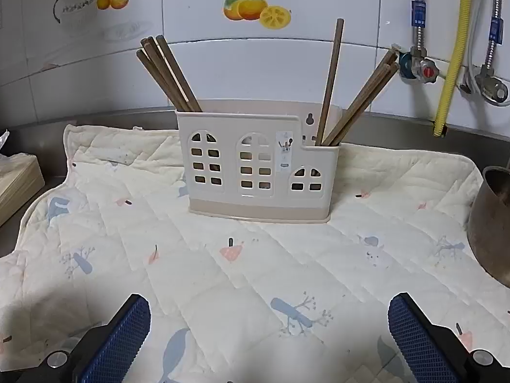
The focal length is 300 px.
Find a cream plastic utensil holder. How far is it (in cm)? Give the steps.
Position in the image: (253, 160)
Edge pixels: (183, 157), (336, 163)
Apparent span = √((336 − 183)² + (163 − 157)²) = 153 px
Physical span ≈ 18.8 cm
Distance from the camera = focal length × physical span / apparent span = 300 × 18.8 / 153 = 36.9 cm
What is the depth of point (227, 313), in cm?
27.0
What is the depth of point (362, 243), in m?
0.355
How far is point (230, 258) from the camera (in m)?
0.332
